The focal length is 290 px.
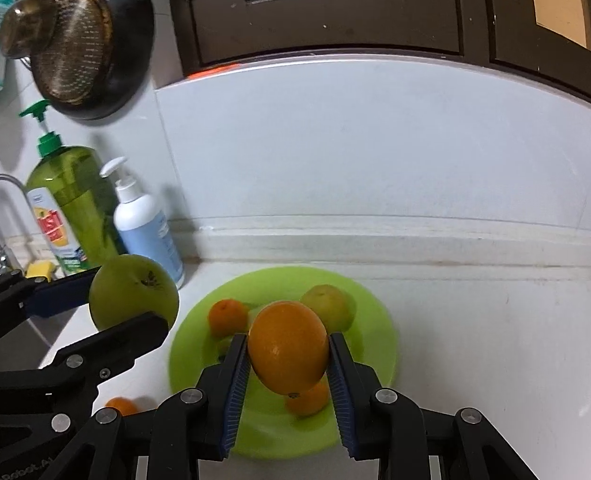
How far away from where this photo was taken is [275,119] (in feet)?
0.98

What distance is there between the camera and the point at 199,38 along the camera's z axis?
30.3 centimetres

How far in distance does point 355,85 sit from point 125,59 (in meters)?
0.25

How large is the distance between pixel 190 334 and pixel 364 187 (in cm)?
25.3

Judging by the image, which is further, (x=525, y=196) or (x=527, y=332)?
(x=525, y=196)

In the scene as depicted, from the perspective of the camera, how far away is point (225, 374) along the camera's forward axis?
0.09 m

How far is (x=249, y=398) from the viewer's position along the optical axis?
0.23m

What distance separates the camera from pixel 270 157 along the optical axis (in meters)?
0.33

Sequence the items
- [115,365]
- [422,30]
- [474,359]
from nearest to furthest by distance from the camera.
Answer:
[115,365], [474,359], [422,30]

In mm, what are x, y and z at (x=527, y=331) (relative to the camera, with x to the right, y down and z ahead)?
(269, 98, 243)

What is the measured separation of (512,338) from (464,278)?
10.5cm

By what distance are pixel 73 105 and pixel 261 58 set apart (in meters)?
0.25

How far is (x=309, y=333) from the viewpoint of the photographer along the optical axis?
0.10 m

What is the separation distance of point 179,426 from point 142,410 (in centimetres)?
23.5

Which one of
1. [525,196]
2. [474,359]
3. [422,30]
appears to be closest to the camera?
[474,359]

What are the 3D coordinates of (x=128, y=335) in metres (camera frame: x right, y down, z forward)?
(-0.069, 0.039, 0.102)

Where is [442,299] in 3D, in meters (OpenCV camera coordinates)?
(0.174, 0.067, 0.306)

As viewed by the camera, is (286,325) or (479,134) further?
(479,134)

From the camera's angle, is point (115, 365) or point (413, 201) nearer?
point (115, 365)

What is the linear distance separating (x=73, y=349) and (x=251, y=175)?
11.42 inches

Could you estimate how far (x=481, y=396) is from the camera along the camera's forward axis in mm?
200

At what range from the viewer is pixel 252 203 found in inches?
14.46

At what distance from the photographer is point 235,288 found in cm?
33.1
